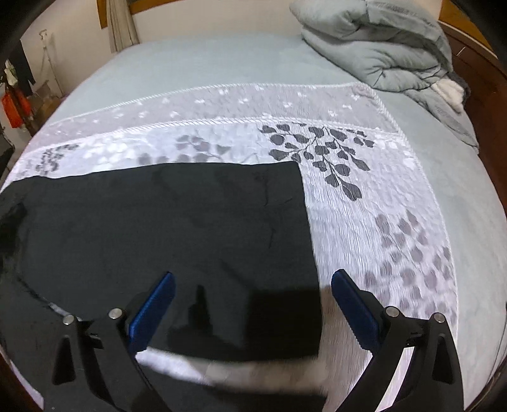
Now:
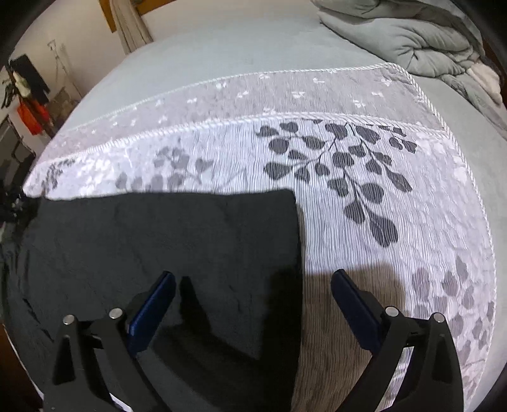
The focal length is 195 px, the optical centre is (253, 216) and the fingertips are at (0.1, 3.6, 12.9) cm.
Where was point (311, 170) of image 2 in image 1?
[301, 156]
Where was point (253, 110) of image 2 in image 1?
[254, 113]
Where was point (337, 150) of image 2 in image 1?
[317, 144]
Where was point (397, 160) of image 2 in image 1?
[359, 152]
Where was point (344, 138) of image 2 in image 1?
[322, 137]
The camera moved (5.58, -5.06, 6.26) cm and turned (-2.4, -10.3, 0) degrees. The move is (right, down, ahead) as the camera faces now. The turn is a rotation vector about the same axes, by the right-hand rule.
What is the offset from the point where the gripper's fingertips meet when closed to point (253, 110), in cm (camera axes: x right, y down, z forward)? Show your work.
Match in image 1: (254, 113)
Lens distortion: noticeable, but triangulation still works here
Without the rotation = (254, 113) rotated by (2.4, 10.3, 0) degrees = (290, 100)
Parallax in x = 290 − 253 = 37 px
Pixels from centre = 290 − 253 = 37 px
Depth = (focal length × move right − pixels from centre × move ahead) ÷ parallax = (195 × 5.58 − 37 × 6.26) ÷ 37 = (1088.1 − 231.62) ÷ 37 = 856.48 ÷ 37 = 23.1 cm
Right of the camera ≈ 0.1 cm
Down from the camera ≈ -14.0 cm
From the fingertips = (right, down, depth) − fingertips = (0.1, -14.0, 23.1) − (0.1, 3.6, 12.9) = (0.0, -17.6, 10.2) cm
Would the fingertips close on that exact spot? no
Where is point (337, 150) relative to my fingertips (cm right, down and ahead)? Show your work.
Match in image 1: (317, 144)
Lens distortion: noticeable, but triangulation still works here
Without the rotation = (317, 144) rotated by (2.4, 10.3, 0) degrees = (360, 128)
Parallax in x = 360 − 337 = 23 px
Pixels from centre = 360 − 253 = 107 px
Depth = (focal length × move right − pixels from centre × move ahead) ÷ parallax = (195 × 5.58 − 107 × 6.26) ÷ 23 = (1088.1 − 669.82) ÷ 23 = 418.28 ÷ 23 = 18.2 cm
Right of the camera ≈ 8.8 cm
Down from the camera ≈ -7.0 cm
From the fingertips = (right, down, depth) − fingertips = (8.8, -7.0, 18.2) − (0.1, 3.6, 12.9) = (8.7, -10.6, 5.3) cm
Would the fingertips close on that exact spot? no
